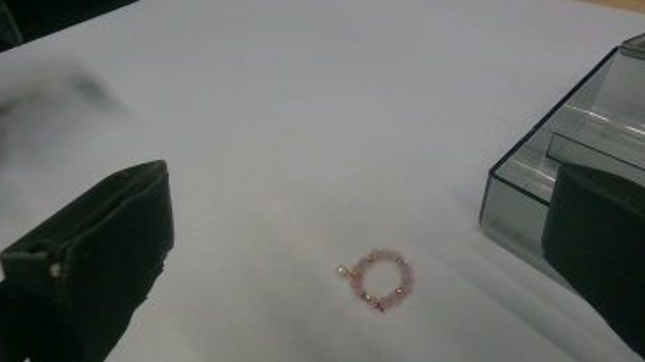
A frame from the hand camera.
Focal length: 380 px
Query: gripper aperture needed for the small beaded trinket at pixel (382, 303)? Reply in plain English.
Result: Just about 0.027 m.
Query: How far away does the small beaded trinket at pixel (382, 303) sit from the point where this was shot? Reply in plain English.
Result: 0.163 m or so.
